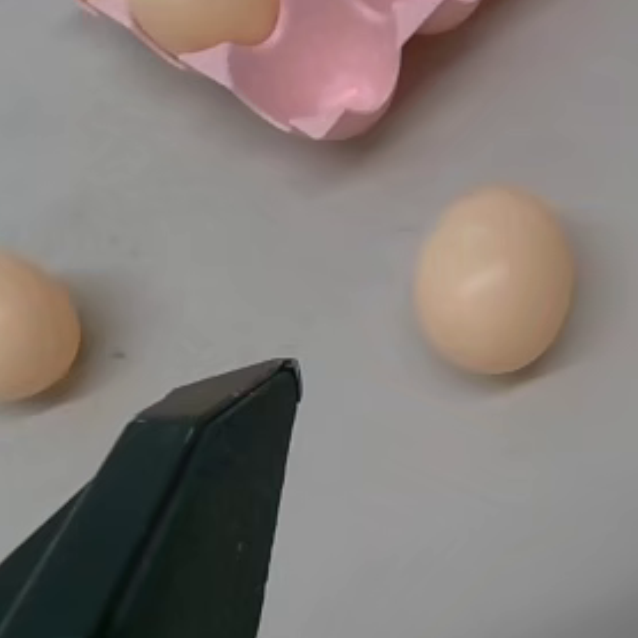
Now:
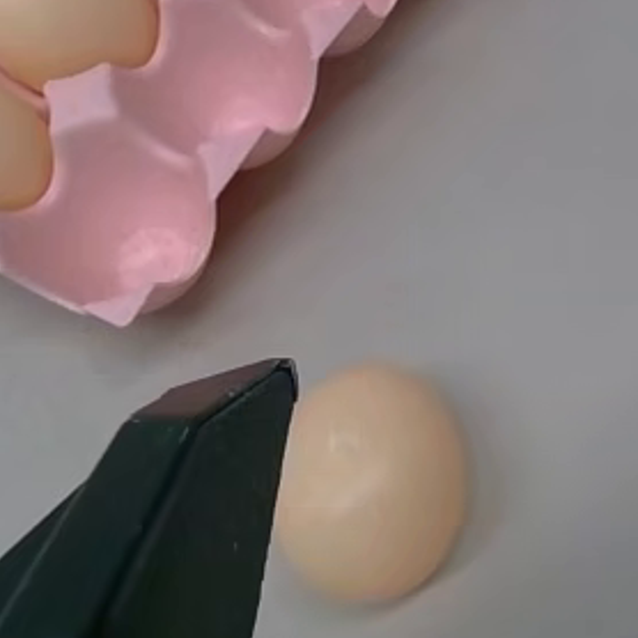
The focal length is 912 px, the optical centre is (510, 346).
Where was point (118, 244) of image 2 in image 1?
[321, 83]
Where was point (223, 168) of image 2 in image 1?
[410, 24]
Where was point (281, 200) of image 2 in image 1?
[457, 63]
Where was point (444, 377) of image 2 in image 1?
[569, 217]
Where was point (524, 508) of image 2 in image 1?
[618, 327]
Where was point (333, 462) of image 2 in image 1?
[464, 253]
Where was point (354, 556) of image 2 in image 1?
[471, 329]
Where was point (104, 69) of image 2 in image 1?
out of view
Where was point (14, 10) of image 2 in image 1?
out of view
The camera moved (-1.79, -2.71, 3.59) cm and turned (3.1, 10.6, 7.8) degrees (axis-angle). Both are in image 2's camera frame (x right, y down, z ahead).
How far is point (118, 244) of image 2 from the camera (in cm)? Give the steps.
Match in image 1: (321, 83)
Lens distortion: small
Without the rotation = (321, 83) rotated by (-3.1, -10.6, -7.8) degrees = (107, 162)
Shift in y = 162 - 244 = -82 px
Pixels from centre = 162 - 346 = -184 px
Depth = (focal length * move down - pixels from centre * move ahead) / shift = (912 * (-2.71) - (-184) * 3.59) / (-82) = (-2471.52 - (-660.56)) / (-82) = -1810.96 / (-82) = 22.1 cm
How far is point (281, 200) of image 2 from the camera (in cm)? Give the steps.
Match in image 1: (457, 63)
Lens distortion: small
Without the rotation = (457, 63) rotated by (-3.1, -10.6, -7.8) degrees = (251, 130)
Shift in y = 130 - 200 = -70 px
Pixels from centre = 130 - 346 = -216 px
Depth = (focal length * move down - pixels from centre * move ahead) / shift = (912 * (-2.71) - (-216) * 3.59) / (-70) = (-2471.52 - (-775.44)) / (-70) = -1696.08 / (-70) = 24.2 cm
